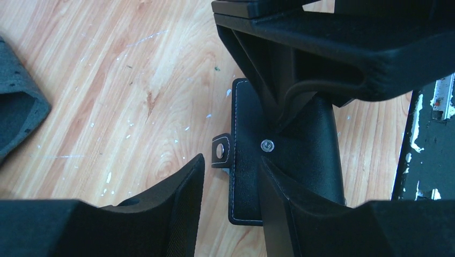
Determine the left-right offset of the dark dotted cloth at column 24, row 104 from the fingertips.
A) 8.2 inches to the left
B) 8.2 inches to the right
A

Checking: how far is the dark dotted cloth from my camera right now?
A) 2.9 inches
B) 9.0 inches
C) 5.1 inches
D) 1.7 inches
B

